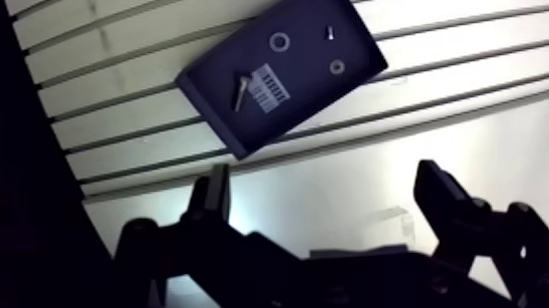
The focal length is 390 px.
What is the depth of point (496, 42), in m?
0.425
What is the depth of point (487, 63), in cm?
43.8
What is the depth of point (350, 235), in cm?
52.7
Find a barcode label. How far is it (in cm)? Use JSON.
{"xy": [267, 90], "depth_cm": 45.1}
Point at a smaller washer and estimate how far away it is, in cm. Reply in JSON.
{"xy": [279, 39], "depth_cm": 42.6}
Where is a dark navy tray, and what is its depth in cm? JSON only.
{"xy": [304, 50], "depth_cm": 43.2}
